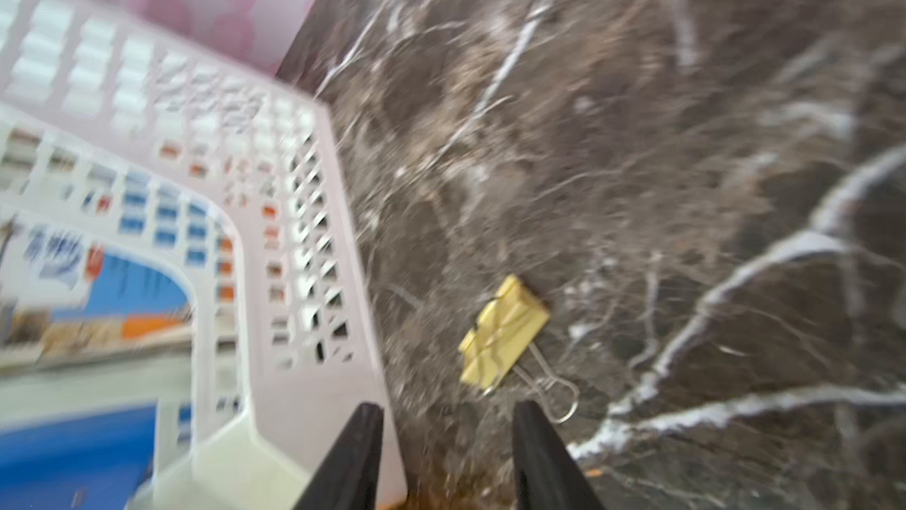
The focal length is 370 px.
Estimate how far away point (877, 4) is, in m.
0.127
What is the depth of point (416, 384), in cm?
23.5
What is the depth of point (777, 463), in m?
0.125
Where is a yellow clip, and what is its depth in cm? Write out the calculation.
Position in the image: (513, 316)
Opposite edges: (465, 383), (531, 293)
Apparent size = √((531 − 465)² + (383 − 293)²) = 112 px
Physical size ≈ 5.5 cm
Depth = focal length × physical size / apparent size = 370 × 5.5 / 112 = 18.2 cm
